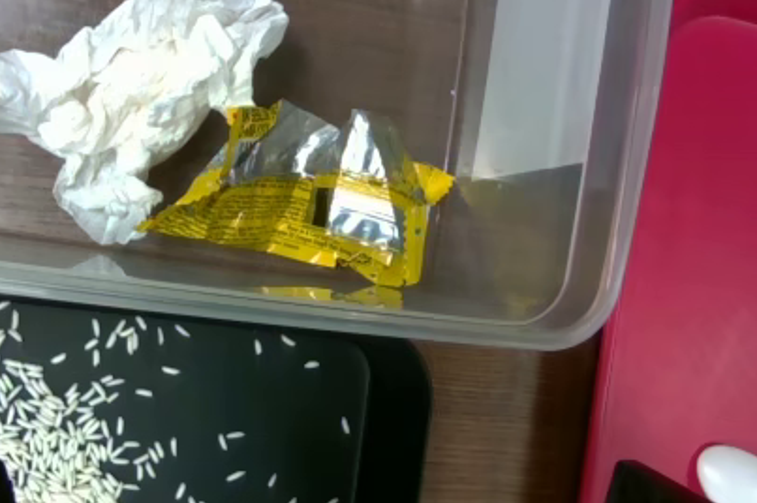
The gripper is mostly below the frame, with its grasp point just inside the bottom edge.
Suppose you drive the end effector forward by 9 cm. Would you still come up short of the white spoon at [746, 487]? yes
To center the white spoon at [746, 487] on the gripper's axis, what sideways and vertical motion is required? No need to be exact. right: 0.19 m, down: 0.13 m
